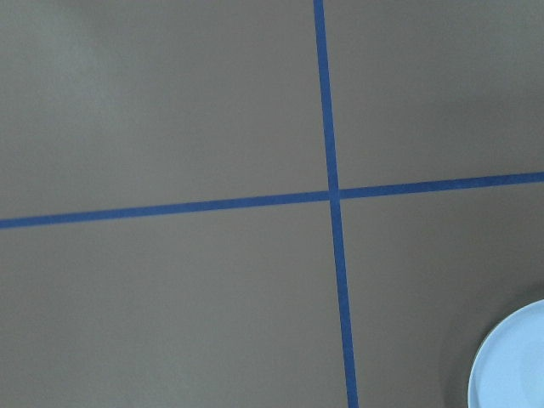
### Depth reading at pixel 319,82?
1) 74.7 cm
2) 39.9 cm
2

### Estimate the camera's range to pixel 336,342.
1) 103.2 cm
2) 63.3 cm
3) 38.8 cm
3

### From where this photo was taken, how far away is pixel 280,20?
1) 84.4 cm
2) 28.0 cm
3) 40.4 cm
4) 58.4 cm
3

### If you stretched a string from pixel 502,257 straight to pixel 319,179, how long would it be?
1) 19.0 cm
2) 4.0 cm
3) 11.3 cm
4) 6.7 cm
1

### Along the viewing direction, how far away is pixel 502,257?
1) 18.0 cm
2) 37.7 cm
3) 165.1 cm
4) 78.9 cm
2

